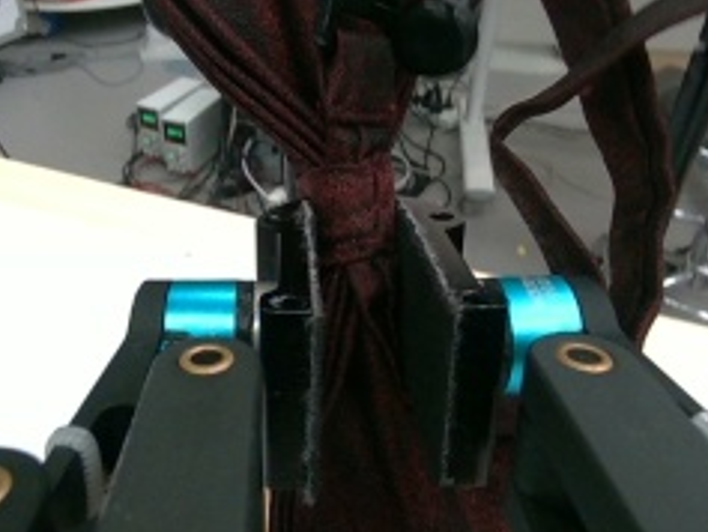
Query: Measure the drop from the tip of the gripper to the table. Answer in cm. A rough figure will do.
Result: about 15 cm
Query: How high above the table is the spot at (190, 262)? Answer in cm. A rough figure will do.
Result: about 0 cm
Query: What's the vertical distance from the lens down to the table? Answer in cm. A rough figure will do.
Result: about 22 cm
